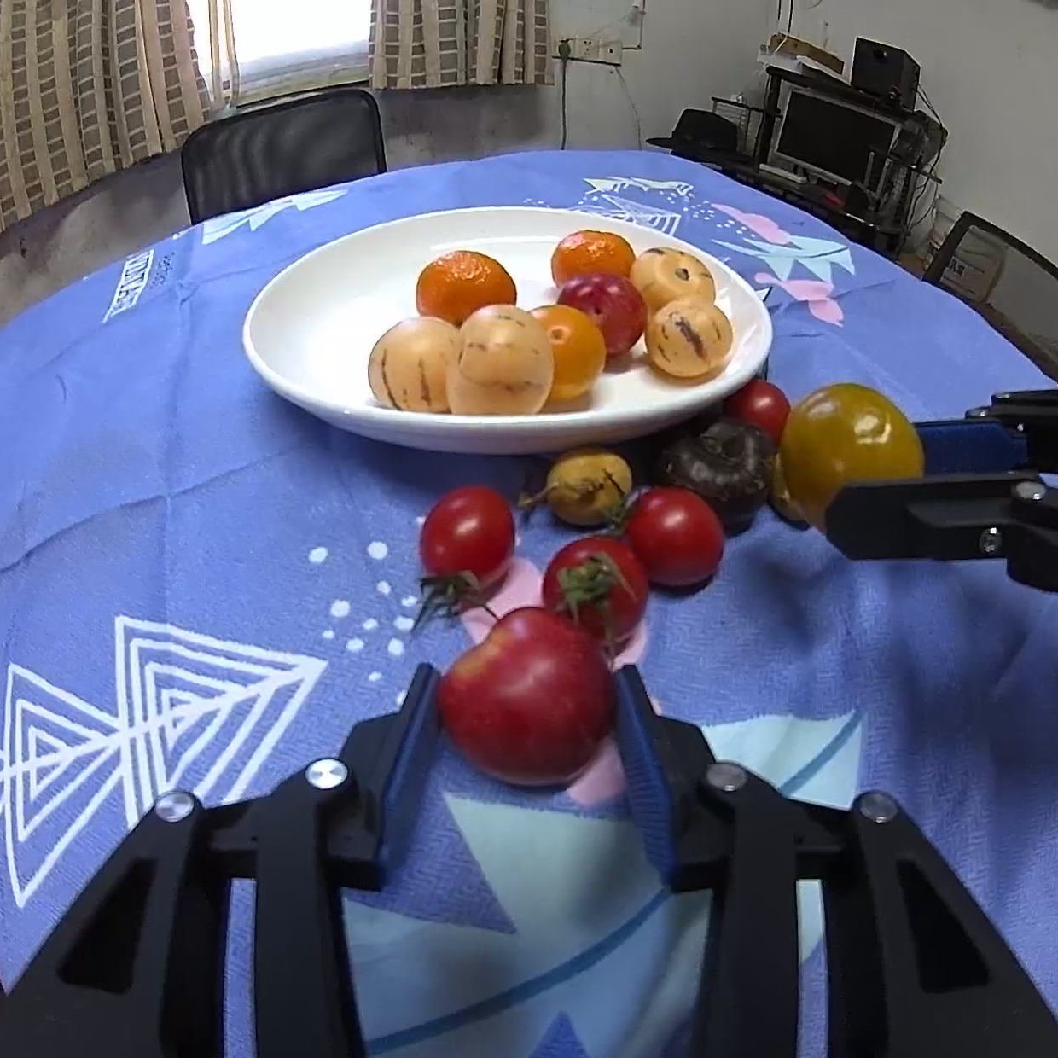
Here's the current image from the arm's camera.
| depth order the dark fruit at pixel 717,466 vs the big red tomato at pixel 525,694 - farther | the dark fruit |
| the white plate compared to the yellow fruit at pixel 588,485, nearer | the yellow fruit |
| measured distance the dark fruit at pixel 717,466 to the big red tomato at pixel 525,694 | 10.7 cm |
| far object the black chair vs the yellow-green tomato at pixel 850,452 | the black chair |
